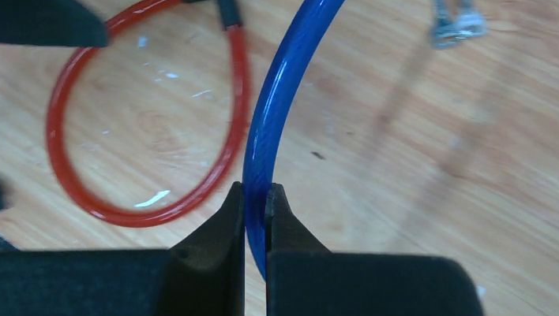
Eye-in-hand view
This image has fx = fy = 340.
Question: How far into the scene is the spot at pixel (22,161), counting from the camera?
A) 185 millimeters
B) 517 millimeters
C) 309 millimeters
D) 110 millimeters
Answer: C)

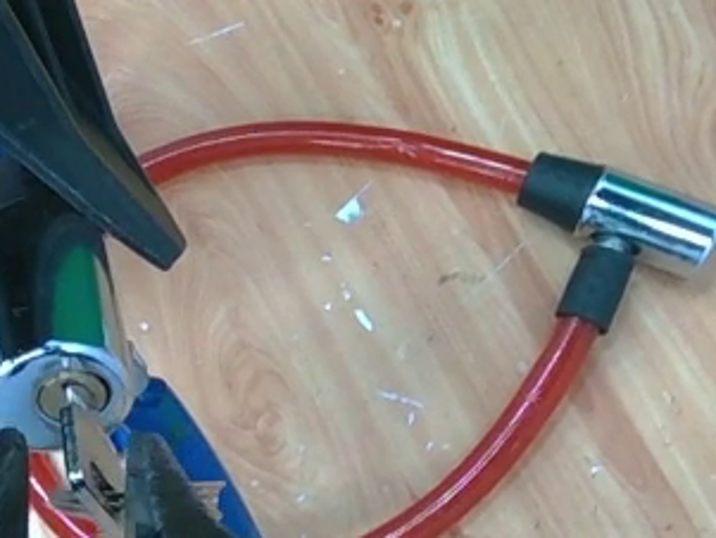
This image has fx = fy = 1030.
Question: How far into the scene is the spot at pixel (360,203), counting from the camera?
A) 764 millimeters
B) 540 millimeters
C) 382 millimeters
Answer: C)

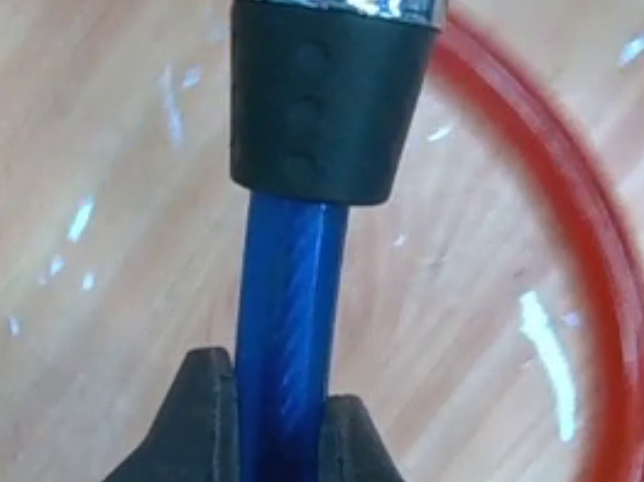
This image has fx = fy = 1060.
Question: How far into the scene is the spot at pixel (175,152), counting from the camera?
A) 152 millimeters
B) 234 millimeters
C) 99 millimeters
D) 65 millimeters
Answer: B)

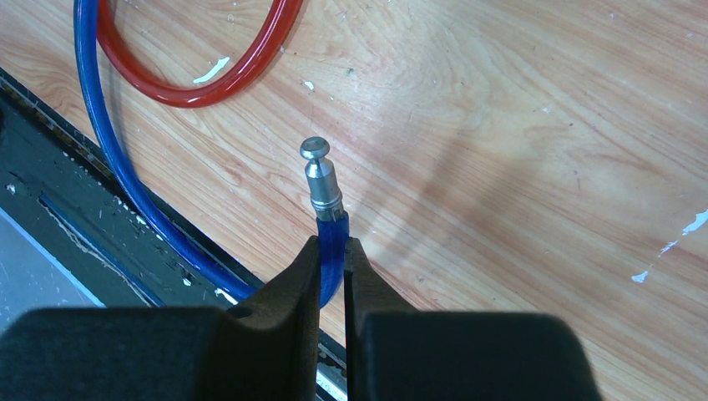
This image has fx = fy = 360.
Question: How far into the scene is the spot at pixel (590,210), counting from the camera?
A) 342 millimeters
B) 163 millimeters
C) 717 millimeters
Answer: B)

